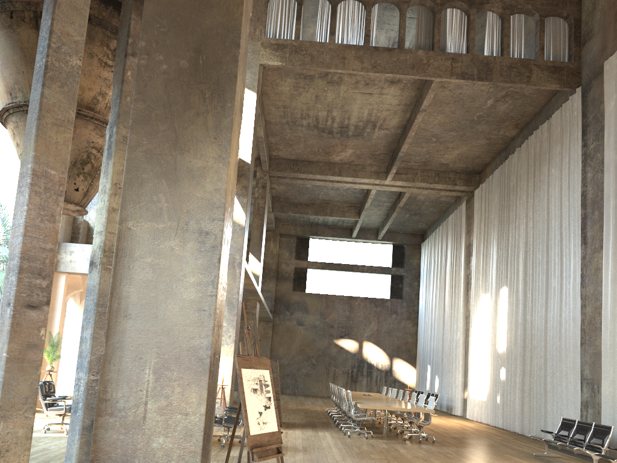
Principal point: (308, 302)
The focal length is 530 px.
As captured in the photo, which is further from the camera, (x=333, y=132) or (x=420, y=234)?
(x=420, y=234)

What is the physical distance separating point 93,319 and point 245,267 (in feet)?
23.2

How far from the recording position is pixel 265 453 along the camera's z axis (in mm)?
5383

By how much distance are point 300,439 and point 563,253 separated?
26.1ft

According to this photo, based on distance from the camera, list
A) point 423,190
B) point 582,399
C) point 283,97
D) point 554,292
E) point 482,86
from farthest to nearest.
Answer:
1. point 423,190
2. point 283,97
3. point 482,86
4. point 554,292
5. point 582,399

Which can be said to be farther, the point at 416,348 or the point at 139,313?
the point at 416,348

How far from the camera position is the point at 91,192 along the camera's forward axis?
833cm

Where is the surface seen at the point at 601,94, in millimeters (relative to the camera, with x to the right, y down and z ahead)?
(6727, -4785, 12176)

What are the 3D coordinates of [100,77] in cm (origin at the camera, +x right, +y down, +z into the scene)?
(-300, -326, 765)

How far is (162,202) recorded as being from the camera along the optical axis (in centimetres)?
552

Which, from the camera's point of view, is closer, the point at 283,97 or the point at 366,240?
the point at 283,97

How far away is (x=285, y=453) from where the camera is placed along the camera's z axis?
29.5 feet

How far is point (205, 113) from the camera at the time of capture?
565 cm

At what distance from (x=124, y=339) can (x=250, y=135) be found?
28.5 ft

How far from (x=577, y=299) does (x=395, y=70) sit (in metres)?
7.03

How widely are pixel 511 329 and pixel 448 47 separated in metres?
8.05

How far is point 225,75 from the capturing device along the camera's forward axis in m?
5.70

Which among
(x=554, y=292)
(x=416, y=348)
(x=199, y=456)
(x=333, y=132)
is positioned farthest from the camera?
(x=416, y=348)

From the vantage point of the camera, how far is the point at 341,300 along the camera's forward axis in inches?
1154

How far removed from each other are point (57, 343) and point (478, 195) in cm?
1527

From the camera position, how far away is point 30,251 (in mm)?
4713

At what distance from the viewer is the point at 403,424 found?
45.4 ft

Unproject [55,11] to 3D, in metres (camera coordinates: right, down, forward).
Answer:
(-2.36, -2.72, 4.94)
